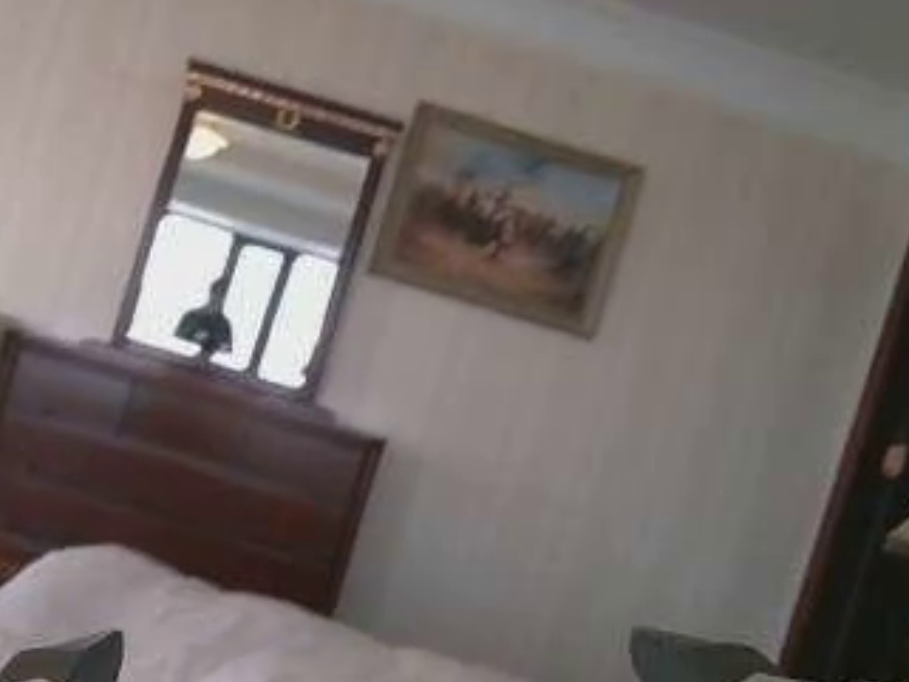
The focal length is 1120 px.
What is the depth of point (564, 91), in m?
3.746
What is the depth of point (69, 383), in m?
3.254
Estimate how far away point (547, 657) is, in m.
3.793
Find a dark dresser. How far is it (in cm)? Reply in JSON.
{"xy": [230, 482], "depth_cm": 326.8}
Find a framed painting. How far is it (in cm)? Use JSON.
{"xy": [505, 219], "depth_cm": 374.2}
